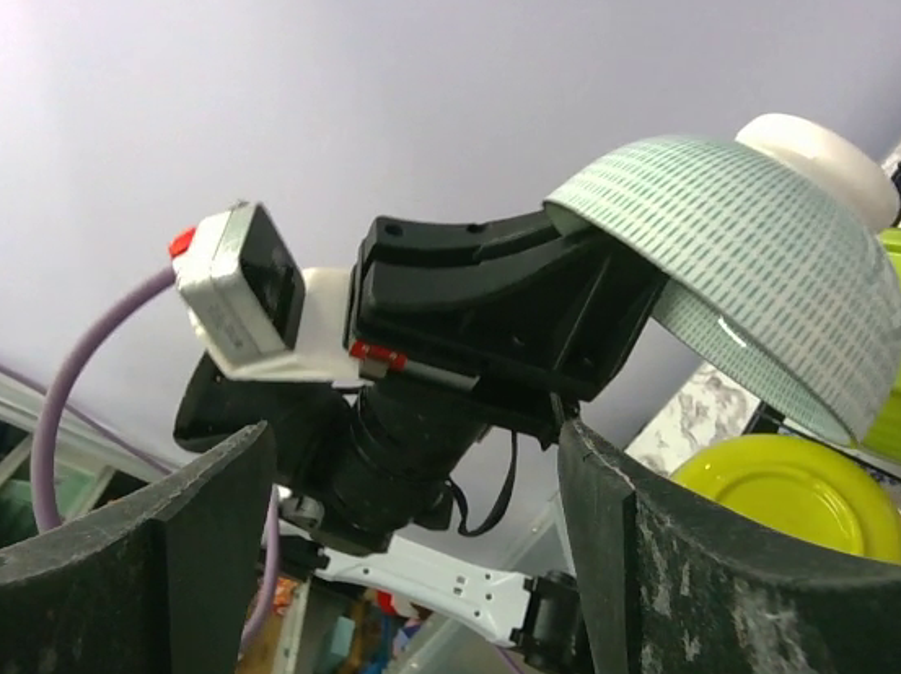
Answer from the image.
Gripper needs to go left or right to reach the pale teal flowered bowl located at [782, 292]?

right

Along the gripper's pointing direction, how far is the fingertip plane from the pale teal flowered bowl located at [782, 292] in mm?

16

